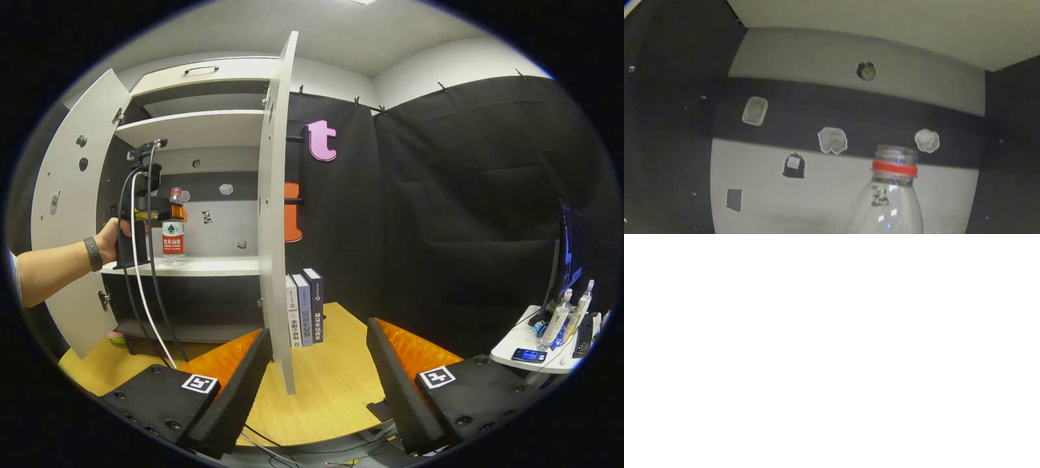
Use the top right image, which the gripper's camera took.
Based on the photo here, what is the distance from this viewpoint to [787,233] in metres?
0.29

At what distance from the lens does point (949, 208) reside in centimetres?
29.6

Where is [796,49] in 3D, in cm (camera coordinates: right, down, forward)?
(-6.4, -13.0, 34.1)

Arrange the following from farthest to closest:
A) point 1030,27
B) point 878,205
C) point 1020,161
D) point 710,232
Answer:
point 710,232, point 1020,161, point 1030,27, point 878,205

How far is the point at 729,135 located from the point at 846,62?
0.23 meters

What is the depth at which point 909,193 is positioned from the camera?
0.375ft

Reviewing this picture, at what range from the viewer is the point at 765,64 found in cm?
33.6

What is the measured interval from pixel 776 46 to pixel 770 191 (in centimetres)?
27.1

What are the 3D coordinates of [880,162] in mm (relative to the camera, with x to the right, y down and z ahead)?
(29, 32, 123)

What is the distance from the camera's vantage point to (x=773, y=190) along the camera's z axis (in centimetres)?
30.2

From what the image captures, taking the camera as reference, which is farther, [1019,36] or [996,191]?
[996,191]

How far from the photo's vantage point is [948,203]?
0.30 metres

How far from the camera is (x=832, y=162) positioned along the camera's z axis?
1.012ft

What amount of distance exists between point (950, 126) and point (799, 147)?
0.834 ft

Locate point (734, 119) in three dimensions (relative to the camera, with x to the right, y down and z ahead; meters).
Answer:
(-0.161, -0.001, 0.319)

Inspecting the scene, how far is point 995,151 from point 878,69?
0.858ft

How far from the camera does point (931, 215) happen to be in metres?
0.29

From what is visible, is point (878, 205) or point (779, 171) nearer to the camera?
point (878, 205)

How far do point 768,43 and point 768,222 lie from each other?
340 millimetres

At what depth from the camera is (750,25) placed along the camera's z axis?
350 millimetres

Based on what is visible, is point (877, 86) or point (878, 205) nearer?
point (878, 205)

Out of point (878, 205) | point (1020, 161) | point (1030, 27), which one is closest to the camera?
point (878, 205)

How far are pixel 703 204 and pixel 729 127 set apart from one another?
150 millimetres
